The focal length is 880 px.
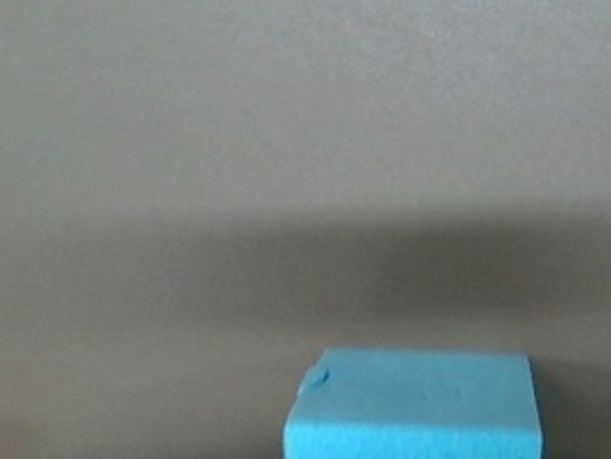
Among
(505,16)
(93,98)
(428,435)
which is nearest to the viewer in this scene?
(428,435)

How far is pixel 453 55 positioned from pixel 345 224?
0.184 ft

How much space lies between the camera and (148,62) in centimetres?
25.3

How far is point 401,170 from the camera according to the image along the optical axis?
0.245 m

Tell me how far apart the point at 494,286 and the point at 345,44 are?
0.261 ft

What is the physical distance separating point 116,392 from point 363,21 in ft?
0.424

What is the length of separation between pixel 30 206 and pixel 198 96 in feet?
0.191

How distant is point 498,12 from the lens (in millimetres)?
234

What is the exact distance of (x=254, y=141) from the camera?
0.251m

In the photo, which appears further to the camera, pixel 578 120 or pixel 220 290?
pixel 220 290

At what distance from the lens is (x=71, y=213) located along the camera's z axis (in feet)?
0.862

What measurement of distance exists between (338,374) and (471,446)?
52 millimetres

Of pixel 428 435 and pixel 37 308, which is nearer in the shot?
pixel 428 435

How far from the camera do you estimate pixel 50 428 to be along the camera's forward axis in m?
0.274

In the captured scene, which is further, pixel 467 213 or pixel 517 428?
pixel 467 213

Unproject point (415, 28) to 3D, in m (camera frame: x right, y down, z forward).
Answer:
(0.030, -0.055, 0.239)

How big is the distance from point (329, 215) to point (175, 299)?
0.168ft

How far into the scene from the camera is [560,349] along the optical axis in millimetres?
245

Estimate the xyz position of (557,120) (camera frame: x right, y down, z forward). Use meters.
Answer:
(0.070, -0.030, 0.236)

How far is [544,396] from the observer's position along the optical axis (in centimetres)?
24.8

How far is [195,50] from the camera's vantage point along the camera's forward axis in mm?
250

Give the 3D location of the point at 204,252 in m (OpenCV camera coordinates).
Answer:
(-0.028, 0.007, 0.258)

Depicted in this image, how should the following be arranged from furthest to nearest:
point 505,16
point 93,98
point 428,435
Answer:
1. point 93,98
2. point 505,16
3. point 428,435
